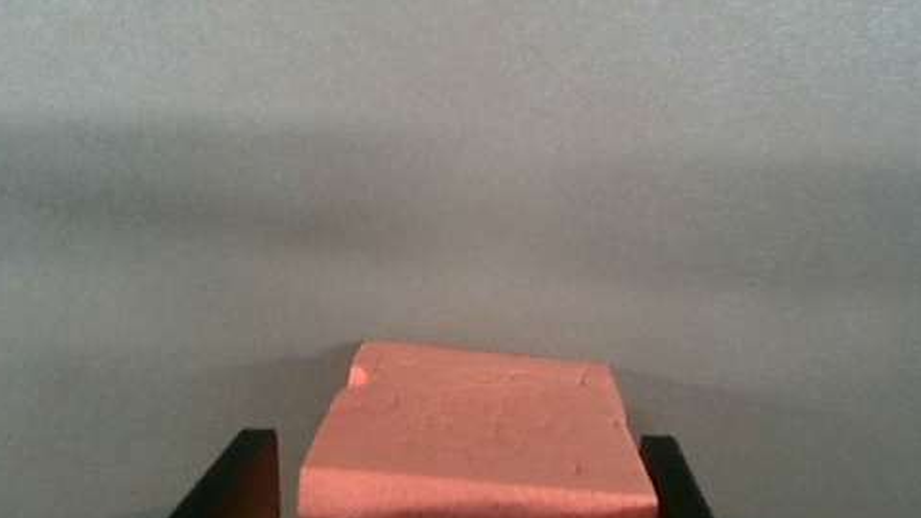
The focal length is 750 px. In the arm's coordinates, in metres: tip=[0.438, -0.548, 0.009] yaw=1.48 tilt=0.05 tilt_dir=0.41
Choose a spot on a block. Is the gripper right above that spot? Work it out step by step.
Block: pixel (480, 501)
Going straight down, the gripper lands at: (458, 488)
Gap right in the image ≈ 0.006 m
Gap up in the image ≈ 0.021 m
Image right, in the arm's axes = (cos(yaw), sin(yaw)) = (cos(1.48), sin(1.48)) = (0.091, 0.996)
Image up, in the arm's axes = (-sin(yaw), cos(yaw)) = (-0.996, 0.091)
Move = gap right × image right + gap up × image up = 0.006 × (0.091, 0.996) + 0.021 × (-0.996, 0.091) = (-0.020, 0.008) m
Goal = tip + move = (0.438, -0.548) + (-0.020, 0.008) = (0.418, -0.540) m
Distance to move = √((-0.020)² + 0.008²) = 0.022 m
Lined up (within 0.02 m)? 0.022 ≥ 0.02, so no
